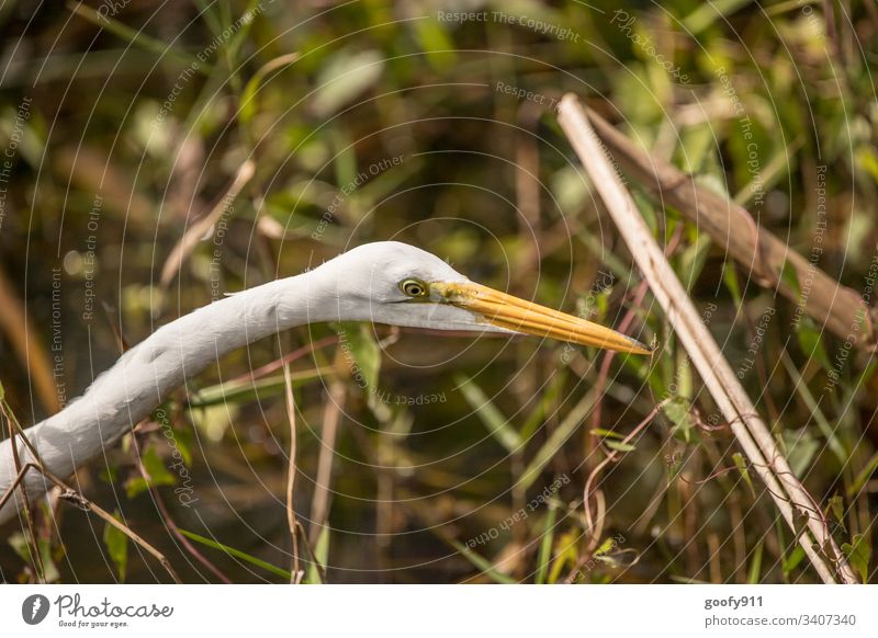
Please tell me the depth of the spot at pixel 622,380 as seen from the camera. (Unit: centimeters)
90.5 cm.
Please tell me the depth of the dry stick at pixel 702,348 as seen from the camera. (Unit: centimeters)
72.3 cm.
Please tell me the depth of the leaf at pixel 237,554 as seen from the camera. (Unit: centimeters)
71.2 cm.
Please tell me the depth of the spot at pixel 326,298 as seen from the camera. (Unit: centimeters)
64.6 cm.
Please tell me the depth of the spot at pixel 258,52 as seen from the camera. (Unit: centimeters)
86.7 cm.
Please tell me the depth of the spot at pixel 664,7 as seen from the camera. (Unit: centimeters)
86.4 cm.
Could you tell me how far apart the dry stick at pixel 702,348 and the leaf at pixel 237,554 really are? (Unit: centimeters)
28.1 cm.
